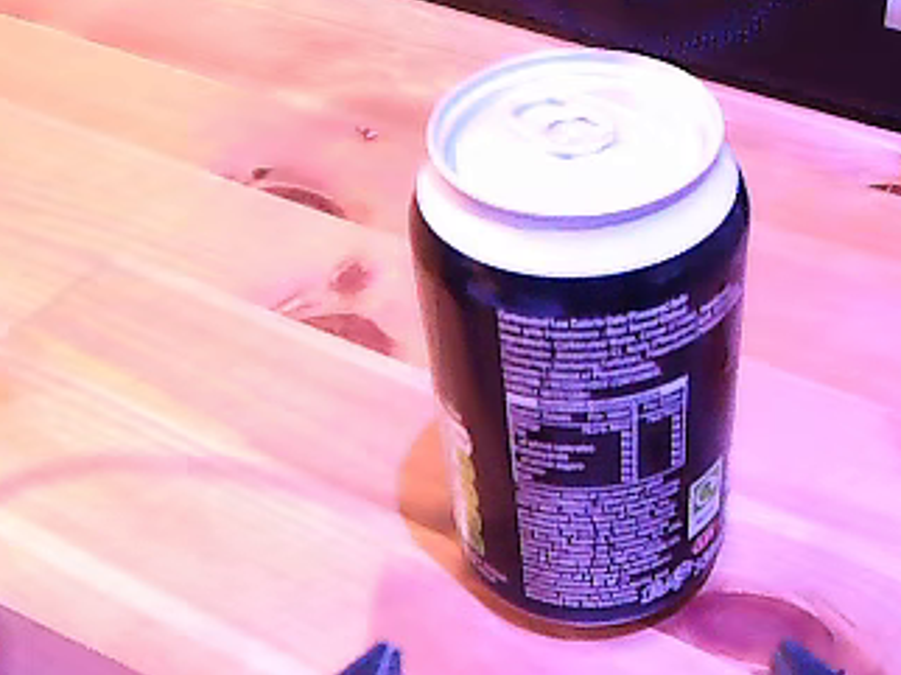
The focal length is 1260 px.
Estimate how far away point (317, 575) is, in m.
0.30
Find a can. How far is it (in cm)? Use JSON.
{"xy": [580, 217], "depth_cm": 21.1}
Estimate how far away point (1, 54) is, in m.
0.49
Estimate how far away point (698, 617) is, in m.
0.29
